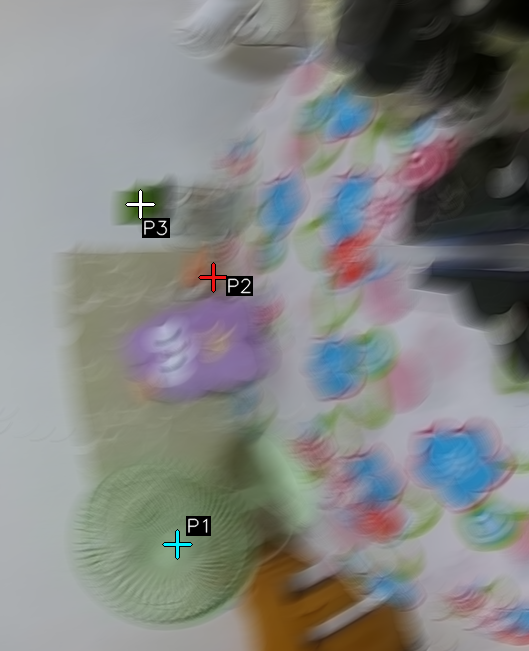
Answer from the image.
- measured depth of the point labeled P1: 37.7 centimetres
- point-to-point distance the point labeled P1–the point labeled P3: 44.6 centimetres
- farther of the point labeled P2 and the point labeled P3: The point labeled P2
